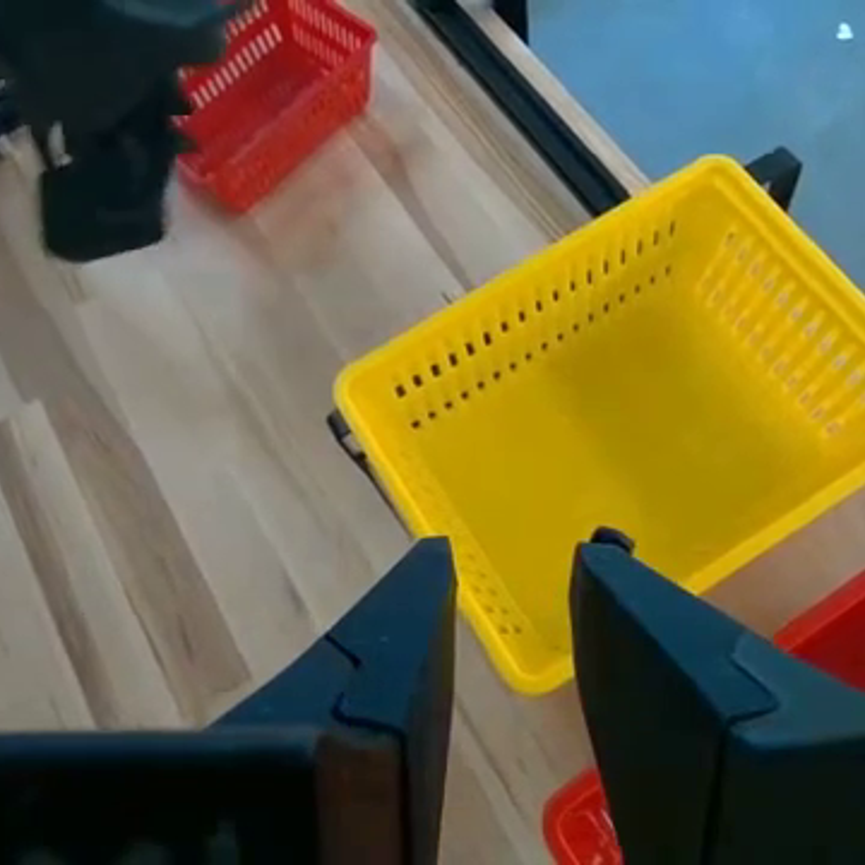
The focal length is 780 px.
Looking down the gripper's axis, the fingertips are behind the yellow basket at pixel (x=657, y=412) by 18.9 cm.
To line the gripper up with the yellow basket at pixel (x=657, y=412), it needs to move 7.2 cm to the right.
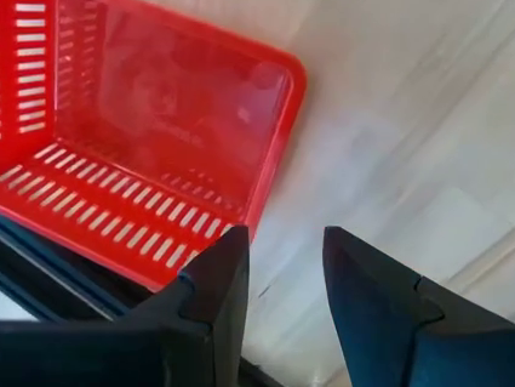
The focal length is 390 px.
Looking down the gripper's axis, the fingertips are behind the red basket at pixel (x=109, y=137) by 11.6 cm.
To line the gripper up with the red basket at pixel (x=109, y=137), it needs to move 9.3 cm to the left.
